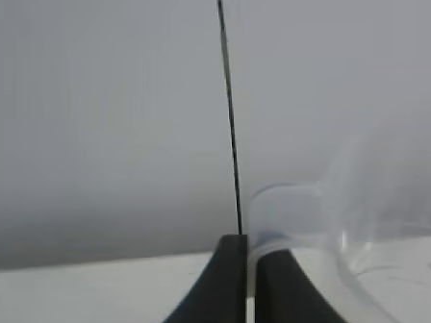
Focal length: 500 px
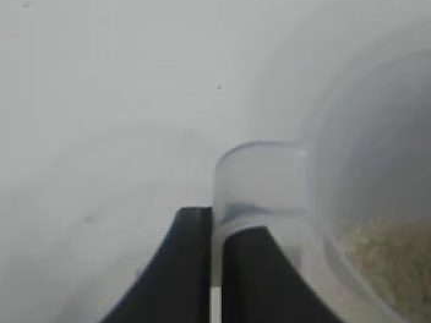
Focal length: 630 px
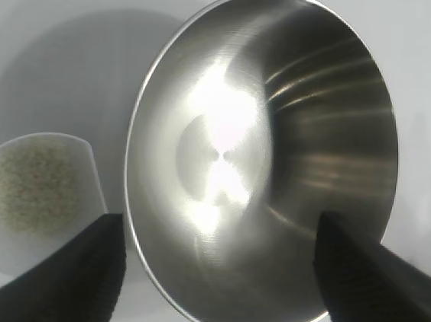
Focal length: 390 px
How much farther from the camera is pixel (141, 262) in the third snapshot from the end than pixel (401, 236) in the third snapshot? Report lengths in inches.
3.3
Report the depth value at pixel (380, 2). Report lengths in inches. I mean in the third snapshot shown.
14.5
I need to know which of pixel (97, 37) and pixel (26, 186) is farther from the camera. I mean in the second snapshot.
pixel (97, 37)
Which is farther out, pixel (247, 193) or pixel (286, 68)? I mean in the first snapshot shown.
pixel (247, 193)
